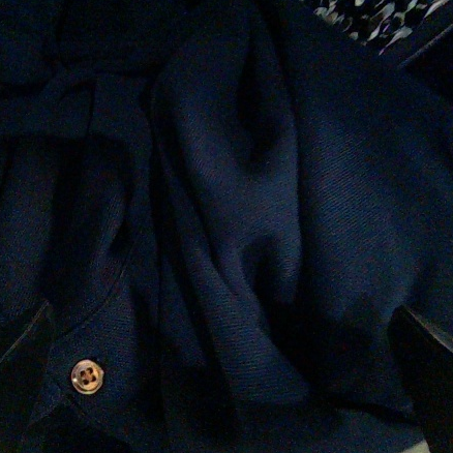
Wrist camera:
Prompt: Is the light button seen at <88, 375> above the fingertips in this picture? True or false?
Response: False.

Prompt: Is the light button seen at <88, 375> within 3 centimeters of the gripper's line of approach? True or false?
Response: False.

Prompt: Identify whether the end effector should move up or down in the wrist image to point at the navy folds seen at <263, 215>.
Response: Up.

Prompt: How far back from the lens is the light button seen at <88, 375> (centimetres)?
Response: Approx. 11 centimeters.

